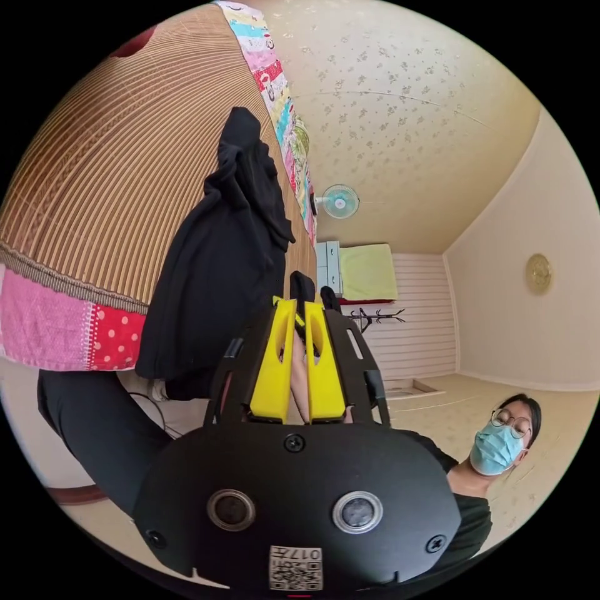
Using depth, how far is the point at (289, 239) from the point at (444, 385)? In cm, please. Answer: 279.3cm
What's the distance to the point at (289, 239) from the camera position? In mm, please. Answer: 709mm
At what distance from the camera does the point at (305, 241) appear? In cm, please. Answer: 135.1cm
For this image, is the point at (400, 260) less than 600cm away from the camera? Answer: Yes
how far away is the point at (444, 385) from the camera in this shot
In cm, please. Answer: 189.3cm
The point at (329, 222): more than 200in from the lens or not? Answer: No
